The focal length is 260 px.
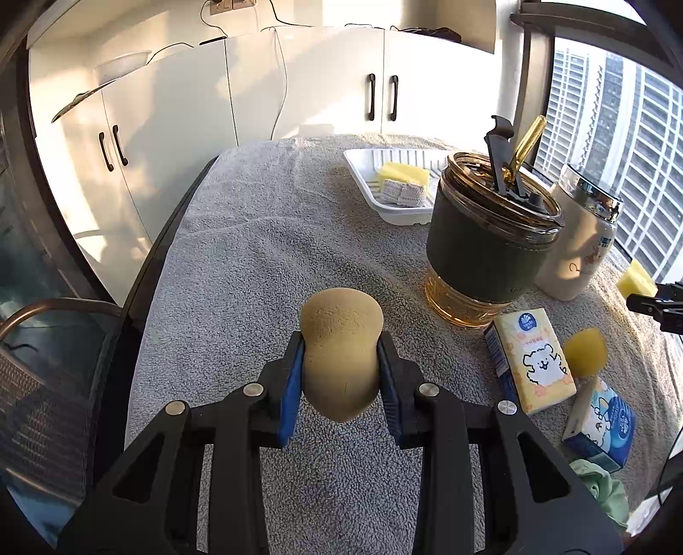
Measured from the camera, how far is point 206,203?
33.0cm

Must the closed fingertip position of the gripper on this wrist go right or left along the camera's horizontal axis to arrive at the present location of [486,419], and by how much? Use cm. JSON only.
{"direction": "right", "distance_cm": 4.5}

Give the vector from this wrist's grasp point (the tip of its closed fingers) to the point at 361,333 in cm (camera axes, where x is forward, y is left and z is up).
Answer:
(-3.0, -0.9, 1.1)

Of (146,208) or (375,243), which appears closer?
(375,243)

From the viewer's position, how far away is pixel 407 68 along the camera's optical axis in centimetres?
50.7

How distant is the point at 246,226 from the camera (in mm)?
268

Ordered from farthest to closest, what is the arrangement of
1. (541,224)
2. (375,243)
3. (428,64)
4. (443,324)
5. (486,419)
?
(428,64) > (375,243) > (443,324) > (541,224) > (486,419)

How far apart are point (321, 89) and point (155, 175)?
51.1 cm

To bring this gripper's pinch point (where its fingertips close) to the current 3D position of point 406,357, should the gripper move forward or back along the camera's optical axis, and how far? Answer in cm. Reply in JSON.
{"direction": "forward", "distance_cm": 4.0}

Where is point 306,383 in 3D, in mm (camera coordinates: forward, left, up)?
(96, 13, -43)

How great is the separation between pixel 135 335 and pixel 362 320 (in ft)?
0.686

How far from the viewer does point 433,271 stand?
0.178m

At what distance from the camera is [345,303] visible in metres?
0.108

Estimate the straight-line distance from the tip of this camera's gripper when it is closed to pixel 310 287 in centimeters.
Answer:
9.0

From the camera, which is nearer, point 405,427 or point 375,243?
point 405,427

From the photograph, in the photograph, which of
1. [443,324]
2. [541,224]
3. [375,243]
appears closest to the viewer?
[541,224]

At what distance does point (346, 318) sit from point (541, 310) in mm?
164

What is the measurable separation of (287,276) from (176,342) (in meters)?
0.108

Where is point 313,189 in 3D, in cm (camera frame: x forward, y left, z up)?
(34.4, 3.5, 11.3)

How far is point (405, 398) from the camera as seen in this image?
73 mm

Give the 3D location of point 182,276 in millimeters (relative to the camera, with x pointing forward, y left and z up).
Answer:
(227, 154, -3)

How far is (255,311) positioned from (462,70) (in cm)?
78.9

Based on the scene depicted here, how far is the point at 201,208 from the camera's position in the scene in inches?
12.69

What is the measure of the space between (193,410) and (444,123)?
2.688 ft

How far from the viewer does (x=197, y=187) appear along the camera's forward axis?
15.25 inches

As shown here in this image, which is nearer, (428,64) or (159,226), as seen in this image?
(428,64)

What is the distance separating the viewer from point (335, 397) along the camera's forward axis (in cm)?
9.1
